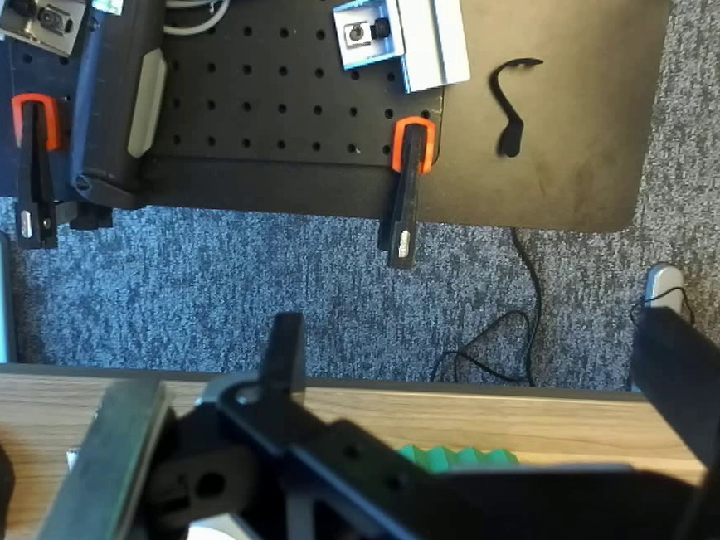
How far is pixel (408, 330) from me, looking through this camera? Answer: 124.1 cm
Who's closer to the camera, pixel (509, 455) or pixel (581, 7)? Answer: Pixel (581, 7)
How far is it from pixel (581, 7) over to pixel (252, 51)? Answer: 23.2 cm
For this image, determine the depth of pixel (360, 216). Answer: 45.5 cm
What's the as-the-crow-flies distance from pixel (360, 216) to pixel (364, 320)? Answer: 79.5 cm
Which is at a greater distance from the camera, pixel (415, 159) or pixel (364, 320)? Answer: Pixel (364, 320)
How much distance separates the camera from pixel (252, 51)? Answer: 42.1 cm
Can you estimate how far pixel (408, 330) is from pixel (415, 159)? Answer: 84.4 cm
